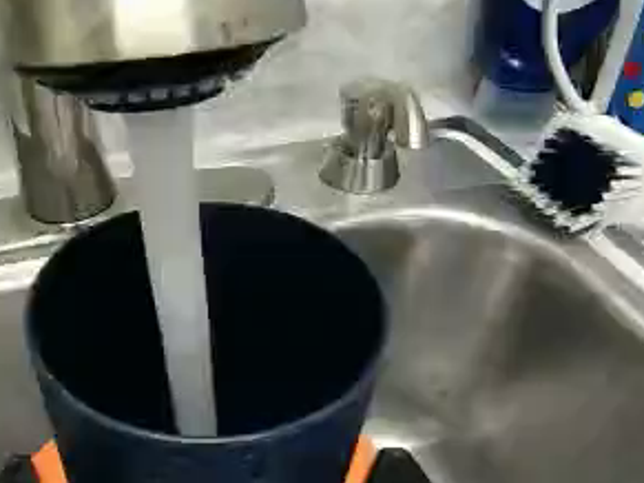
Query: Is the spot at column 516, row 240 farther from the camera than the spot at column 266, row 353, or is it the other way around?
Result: spot at column 516, row 240
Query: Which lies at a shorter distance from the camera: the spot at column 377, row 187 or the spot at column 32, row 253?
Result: spot at column 32, row 253
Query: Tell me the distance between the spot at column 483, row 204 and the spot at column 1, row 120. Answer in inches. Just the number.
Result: 12.6
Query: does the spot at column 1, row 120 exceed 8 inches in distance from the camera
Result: Yep.
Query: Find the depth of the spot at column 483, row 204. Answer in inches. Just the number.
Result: 14.8
